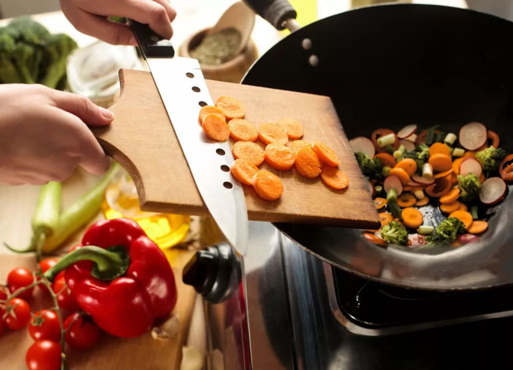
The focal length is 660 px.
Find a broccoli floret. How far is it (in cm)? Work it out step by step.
Pixel: (446, 232)
Edge pixels: (428, 242), (463, 222)
Apparent size = √((463 - 428)² + (242 - 222)²) = 40 px
Actual size ≈ 4.0 cm
Depth = focal length · actual size / apparent size = 660 · 4.0 / 40 = 66.0 cm
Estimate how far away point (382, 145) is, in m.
0.73
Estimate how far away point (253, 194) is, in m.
0.55
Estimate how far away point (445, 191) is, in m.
0.70
